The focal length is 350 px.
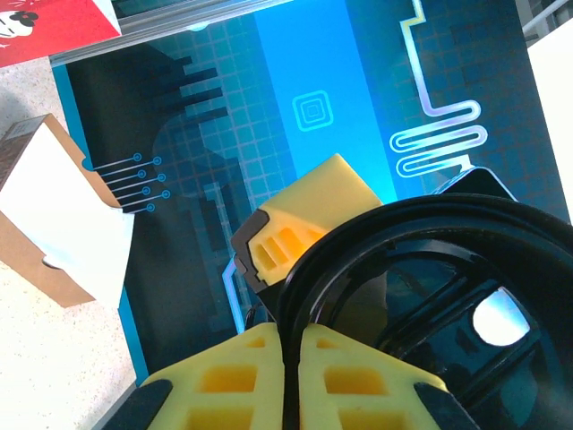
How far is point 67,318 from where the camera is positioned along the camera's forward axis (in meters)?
0.53

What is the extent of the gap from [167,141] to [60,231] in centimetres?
30.3

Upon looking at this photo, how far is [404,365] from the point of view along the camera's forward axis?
0.225ft

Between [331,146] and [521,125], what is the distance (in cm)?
39.6

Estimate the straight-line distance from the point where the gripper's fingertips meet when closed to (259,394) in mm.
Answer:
35

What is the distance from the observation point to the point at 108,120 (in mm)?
736

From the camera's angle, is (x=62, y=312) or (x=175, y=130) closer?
(x=62, y=312)

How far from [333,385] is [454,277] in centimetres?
6.4

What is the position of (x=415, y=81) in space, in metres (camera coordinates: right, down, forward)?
(0.269, -0.277, 0.720)

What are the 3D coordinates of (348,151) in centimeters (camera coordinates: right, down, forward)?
(12.9, -13.0, 72.5)

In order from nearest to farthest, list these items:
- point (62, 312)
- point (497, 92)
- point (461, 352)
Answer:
point (461, 352)
point (62, 312)
point (497, 92)

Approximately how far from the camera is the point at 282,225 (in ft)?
0.37

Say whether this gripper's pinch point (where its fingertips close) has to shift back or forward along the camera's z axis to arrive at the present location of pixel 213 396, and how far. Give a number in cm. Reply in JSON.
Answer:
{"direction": "back", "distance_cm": 3.4}

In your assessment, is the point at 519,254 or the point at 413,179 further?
the point at 413,179

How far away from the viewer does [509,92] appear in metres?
0.72

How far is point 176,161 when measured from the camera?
0.73 meters

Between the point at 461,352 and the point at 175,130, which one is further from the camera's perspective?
the point at 175,130

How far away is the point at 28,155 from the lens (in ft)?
1.57

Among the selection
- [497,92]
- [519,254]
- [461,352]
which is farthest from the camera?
[497,92]

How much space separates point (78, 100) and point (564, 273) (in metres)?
0.87

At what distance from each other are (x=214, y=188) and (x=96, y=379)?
15.64 inches

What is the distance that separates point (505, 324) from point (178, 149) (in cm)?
71.6

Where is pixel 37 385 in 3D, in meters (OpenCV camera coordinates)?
(-0.319, 0.219, 0.442)

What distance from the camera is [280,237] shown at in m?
0.12

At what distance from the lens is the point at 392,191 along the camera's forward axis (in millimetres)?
720

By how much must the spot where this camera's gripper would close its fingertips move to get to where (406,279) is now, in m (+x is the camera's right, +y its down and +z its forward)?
(0.037, -0.013, 0.020)

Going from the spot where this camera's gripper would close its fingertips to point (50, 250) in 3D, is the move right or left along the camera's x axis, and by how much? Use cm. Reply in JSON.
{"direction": "left", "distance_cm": 31.1}
